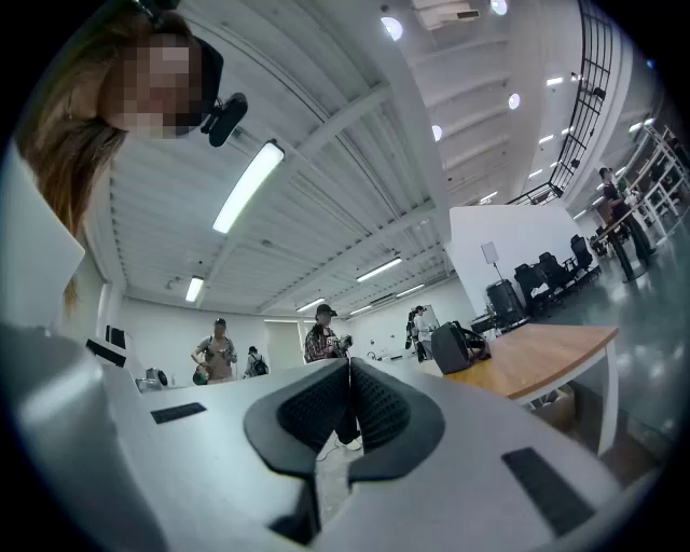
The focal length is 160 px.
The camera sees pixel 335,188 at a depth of 6.6 ft.
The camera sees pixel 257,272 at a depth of 10.3 ft.
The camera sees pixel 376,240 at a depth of 9.8 ft.
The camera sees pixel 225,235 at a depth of 6.9 ft.
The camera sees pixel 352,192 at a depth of 7.0 ft.
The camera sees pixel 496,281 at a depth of 9.2 ft.
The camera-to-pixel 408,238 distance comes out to 11.4 ft.
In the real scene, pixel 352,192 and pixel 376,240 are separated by 3.6 ft, point to point.
